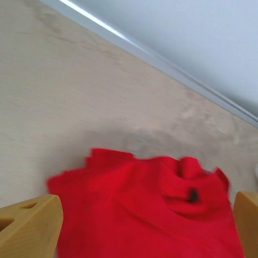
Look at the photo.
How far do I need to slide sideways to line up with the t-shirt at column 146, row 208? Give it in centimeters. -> Around 0.1 cm right.
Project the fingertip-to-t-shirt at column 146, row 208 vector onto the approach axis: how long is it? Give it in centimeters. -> It's 8.7 cm.
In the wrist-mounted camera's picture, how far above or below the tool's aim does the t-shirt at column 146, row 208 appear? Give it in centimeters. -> 9.9 cm down.
